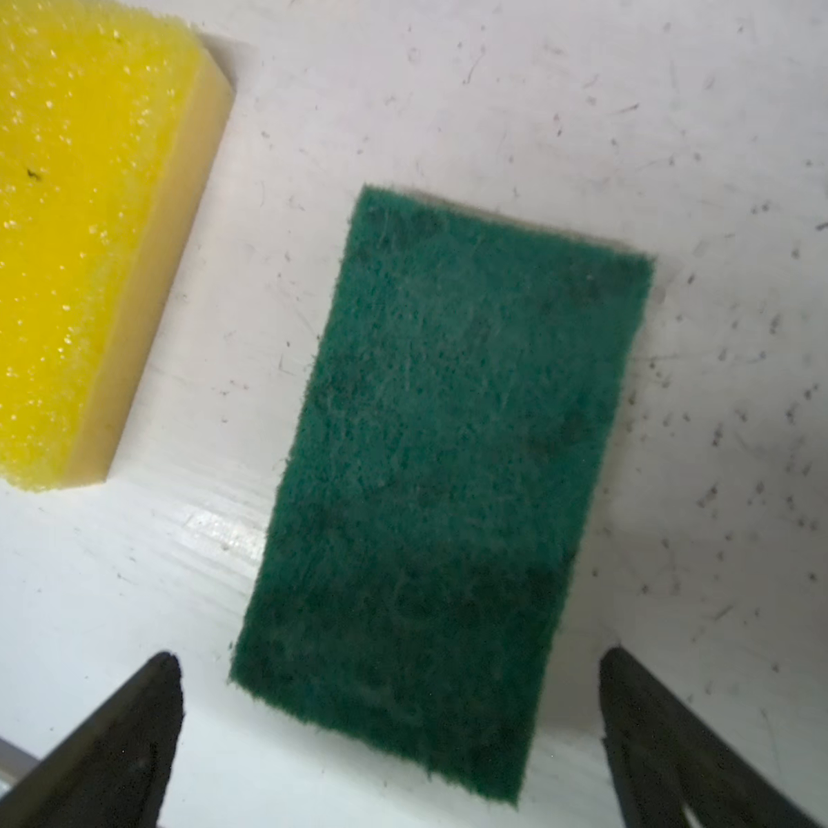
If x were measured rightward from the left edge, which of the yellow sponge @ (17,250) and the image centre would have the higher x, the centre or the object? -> The centre.
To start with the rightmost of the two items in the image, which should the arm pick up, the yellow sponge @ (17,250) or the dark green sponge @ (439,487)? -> The dark green sponge.
